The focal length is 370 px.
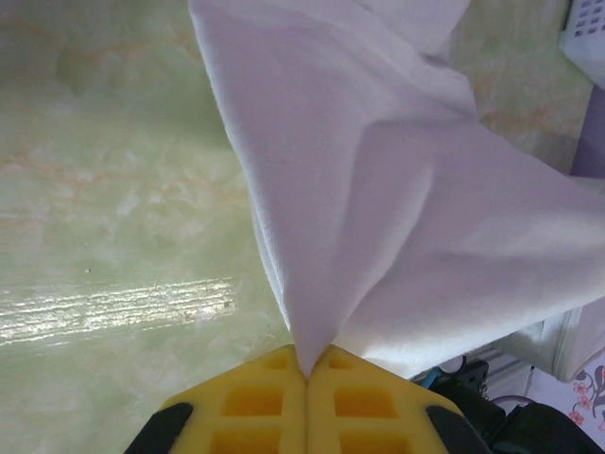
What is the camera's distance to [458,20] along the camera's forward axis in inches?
11.72

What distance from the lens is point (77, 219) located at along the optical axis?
0.589 feet

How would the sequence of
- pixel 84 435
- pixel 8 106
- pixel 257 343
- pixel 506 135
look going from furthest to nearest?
pixel 506 135
pixel 257 343
pixel 84 435
pixel 8 106

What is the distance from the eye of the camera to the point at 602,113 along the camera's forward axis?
586mm

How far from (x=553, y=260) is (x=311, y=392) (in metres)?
0.21

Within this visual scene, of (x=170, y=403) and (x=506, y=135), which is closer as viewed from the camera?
(x=170, y=403)

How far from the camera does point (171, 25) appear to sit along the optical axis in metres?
0.19

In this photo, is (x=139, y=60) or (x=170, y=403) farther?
(x=139, y=60)

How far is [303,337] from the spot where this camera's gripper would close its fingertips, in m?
0.007

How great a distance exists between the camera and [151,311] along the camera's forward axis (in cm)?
21.2

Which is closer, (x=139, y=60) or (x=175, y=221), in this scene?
(x=139, y=60)

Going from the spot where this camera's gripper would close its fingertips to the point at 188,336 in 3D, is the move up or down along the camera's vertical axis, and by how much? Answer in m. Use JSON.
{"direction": "down", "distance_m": 0.038}

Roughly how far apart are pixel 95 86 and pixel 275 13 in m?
0.10

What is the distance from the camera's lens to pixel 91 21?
6.53 inches

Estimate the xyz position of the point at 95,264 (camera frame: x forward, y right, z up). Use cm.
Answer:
(18.9, -10.6, -1.9)

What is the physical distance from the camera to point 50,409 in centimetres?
19.0

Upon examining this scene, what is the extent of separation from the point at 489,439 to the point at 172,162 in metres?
0.41

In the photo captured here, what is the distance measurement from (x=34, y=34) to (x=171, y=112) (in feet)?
0.21

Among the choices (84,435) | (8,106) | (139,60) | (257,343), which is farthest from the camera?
(257,343)

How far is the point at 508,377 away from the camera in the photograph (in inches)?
23.23

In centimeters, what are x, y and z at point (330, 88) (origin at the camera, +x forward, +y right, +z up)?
(22.9, 1.7, 8.5)

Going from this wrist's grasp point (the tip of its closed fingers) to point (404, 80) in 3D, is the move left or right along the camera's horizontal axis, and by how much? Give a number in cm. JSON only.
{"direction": "right", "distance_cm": 7.4}

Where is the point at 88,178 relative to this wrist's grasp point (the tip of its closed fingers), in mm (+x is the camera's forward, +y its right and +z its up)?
(83, -105, 53)

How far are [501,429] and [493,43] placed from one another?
39.1cm

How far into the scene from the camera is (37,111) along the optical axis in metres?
0.16

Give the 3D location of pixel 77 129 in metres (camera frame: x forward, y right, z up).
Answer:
(0.171, -0.105, 0.045)

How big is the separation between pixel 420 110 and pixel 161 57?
18.5 cm
